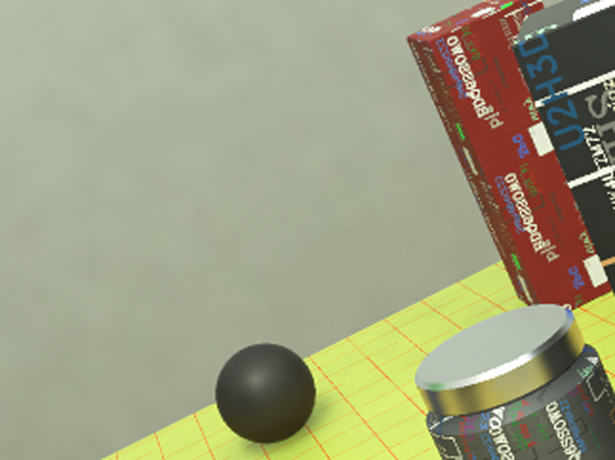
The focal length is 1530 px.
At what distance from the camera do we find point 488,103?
91.5cm

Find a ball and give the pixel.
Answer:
(265, 392)

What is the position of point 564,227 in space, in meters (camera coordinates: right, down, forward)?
(0.157, -0.002, 0.932)

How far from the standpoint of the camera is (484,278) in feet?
3.59

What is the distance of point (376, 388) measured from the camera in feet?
3.17

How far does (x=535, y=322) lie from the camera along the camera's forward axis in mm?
590

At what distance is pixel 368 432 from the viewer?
35.32 inches

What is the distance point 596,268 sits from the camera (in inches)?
36.98

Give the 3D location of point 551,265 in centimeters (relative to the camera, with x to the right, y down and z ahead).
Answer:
(15.0, 2.2, 93.5)

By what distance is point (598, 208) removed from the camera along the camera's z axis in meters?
0.52

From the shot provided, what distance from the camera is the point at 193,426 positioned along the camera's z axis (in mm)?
1063
